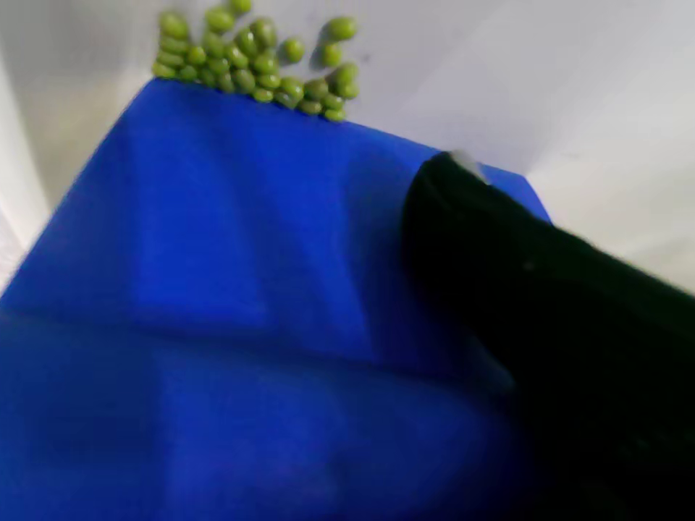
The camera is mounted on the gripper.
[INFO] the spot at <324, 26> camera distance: 8.8 centimetres
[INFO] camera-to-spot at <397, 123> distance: 11.3 centimetres
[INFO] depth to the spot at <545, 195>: 13.8 centimetres
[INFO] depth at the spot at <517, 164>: 12.5 centimetres
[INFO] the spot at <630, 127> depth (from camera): 10.8 centimetres
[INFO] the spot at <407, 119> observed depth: 11.1 centimetres
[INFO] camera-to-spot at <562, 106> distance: 10.2 centimetres
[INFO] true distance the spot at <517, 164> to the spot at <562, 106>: 2.5 centimetres
